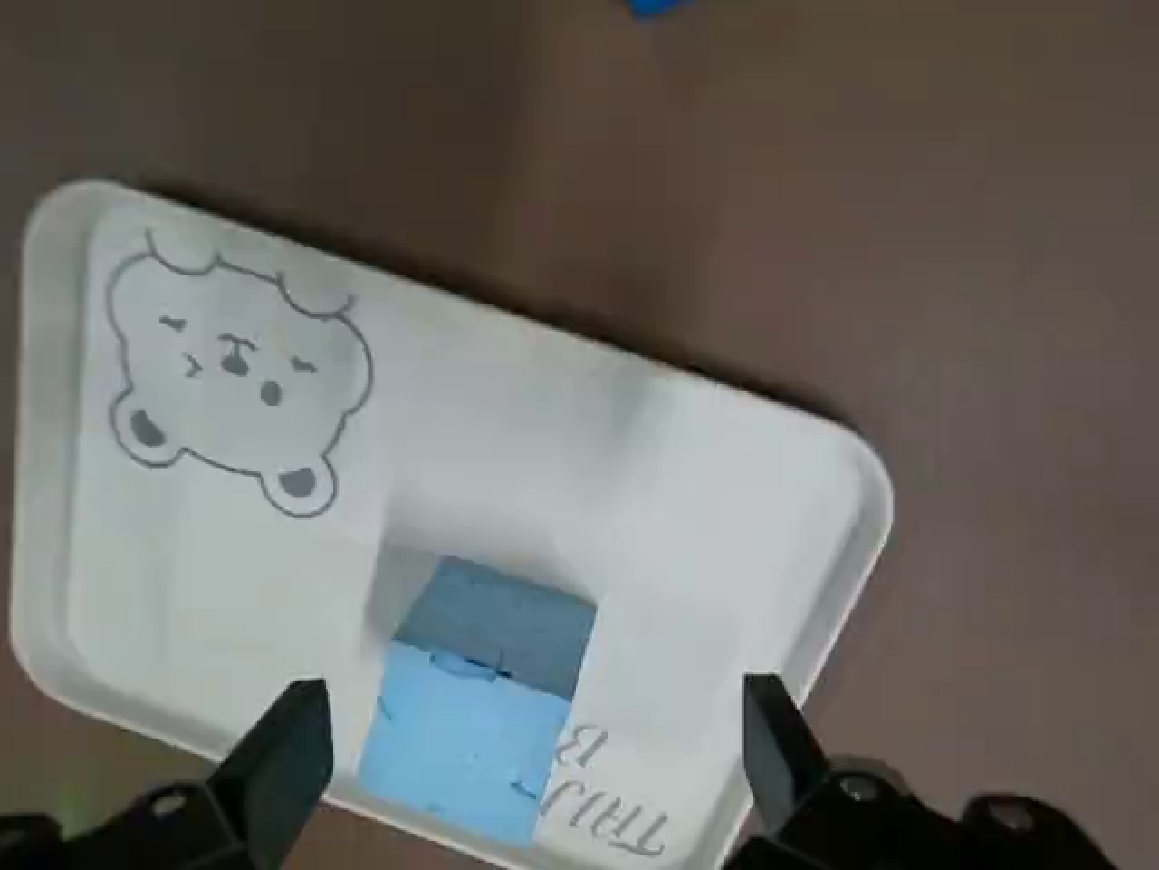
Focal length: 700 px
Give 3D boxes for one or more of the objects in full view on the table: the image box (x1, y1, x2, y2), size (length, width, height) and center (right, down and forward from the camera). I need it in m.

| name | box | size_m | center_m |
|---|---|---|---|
| blue object | [359, 558, 596, 846] | [0.061, 0.060, 0.061] | [-0.033, 0.089, 0.249] |

